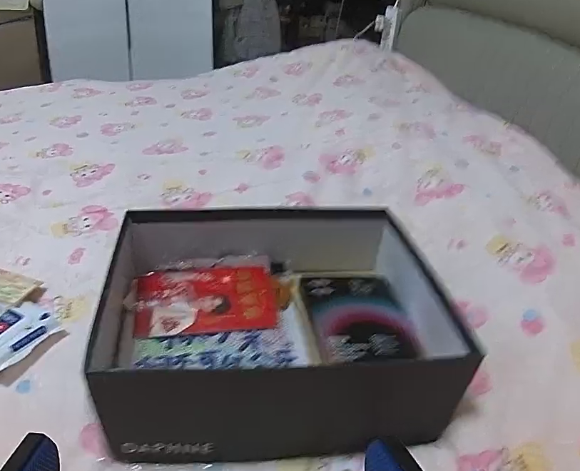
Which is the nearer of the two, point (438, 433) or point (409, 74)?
point (438, 433)

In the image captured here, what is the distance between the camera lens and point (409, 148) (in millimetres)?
784

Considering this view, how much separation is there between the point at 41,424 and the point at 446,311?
14.71 inches

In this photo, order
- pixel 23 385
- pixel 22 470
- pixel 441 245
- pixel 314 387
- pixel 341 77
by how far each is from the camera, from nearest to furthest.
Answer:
pixel 22 470 < pixel 314 387 < pixel 23 385 < pixel 441 245 < pixel 341 77

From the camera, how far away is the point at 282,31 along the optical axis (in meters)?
2.00

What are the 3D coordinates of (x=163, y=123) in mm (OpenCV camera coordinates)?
(-279, -264, 963)

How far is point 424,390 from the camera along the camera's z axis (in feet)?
1.03

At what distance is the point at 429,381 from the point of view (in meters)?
0.31

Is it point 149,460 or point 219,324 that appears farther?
point 219,324

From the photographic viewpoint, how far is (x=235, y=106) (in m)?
1.08

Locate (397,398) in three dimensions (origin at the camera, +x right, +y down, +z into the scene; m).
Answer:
(0.085, 0.119, 0.310)

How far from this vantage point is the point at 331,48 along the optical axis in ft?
4.26

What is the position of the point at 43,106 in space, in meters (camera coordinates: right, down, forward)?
(-0.655, -0.387, 1.047)

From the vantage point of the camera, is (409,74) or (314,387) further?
(409,74)

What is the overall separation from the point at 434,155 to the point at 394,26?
85.5cm

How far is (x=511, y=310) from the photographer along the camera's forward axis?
435 mm

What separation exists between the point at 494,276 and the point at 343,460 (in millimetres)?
292

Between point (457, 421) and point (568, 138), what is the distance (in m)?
0.68

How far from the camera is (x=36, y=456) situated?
0.272ft

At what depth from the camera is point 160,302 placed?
0.42 m

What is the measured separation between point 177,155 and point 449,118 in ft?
1.92

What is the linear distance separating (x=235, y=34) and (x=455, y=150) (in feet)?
5.08

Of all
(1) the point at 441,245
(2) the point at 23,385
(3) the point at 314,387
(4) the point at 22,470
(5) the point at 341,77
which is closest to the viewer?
(4) the point at 22,470
